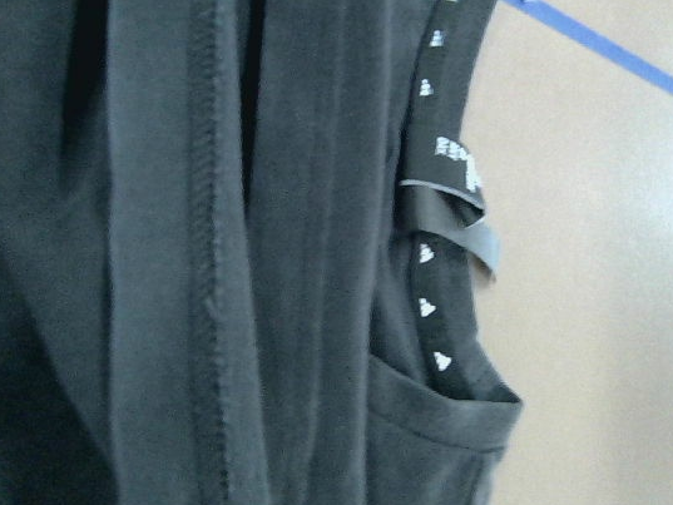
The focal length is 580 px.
Query: Verify: the spot at pixel 70,498 has smaller depth from the camera than the spot at pixel 579,18.
Result: yes
Query: Please report the distance between the lens and the spot at pixel 550,45. No need to be exact. Spell it out.
Result: twenty-five centimetres
Query: How much further from the lens than the spot at pixel 342,137 is the spot at pixel 557,249? No need to be exact. Spell it out.
Result: eight centimetres
Query: How far is the spot at pixel 342,137 from the spot at pixel 411,244? No need to be exact. Spell it out.
Result: five centimetres
Query: Any idea how far the spot at pixel 579,18 is from the spot at pixel 557,249? No need to be exact. Spell it out.
Result: eleven centimetres
Query: How far does the spot at pixel 125,267 lie from the point of view of this shot? No need to be exact. Spell it out.
Result: twelve centimetres
Query: Give me the range from the camera to the spot at pixel 411,244. No need to be exact. Spell it out.
Result: nineteen centimetres
